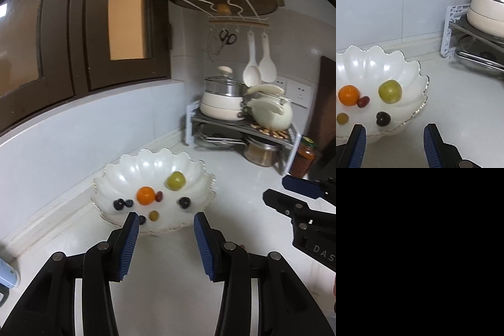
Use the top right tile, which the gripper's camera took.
Prompt: Which is closest to the camera between the scalloped white bowl at (361, 63) and the orange fruit at (349, 95)? Use a full sentence.
Response: Depth-wise, of the scalloped white bowl at (361, 63) and the orange fruit at (349, 95), the nearer is the orange fruit.

Prompt: How wide must the gripper open to fit around the green fruit at (389, 92)? Use a full sentence.
Response: Width-wise, the green fruit at (389, 92) comes in at 4.9 cm.

Prompt: How far back from the lens is the white counter at (469, 143)? Use a full sentence.
Response: The distance from the camera to the white counter at (469, 143) is 32.8 cm.

